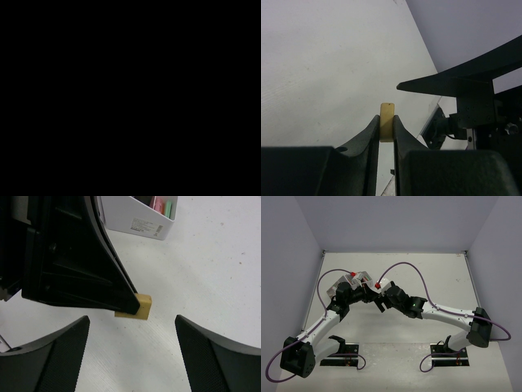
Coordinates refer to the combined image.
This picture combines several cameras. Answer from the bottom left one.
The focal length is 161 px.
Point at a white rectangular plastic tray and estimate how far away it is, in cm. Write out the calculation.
Location: (122, 217)
Edge pixels: (104, 218), (175, 218)
Size in pixels = 175 - 104 = 71 px
Real size ~ 14.5 cm
Depth = focal length * real size / size in pixels = 161 * 14.5 / 71 = 32.9 cm
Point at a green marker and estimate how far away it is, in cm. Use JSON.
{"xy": [168, 207], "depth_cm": 34.3}
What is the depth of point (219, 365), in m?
0.075
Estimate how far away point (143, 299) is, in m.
0.145
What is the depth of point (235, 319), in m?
0.352
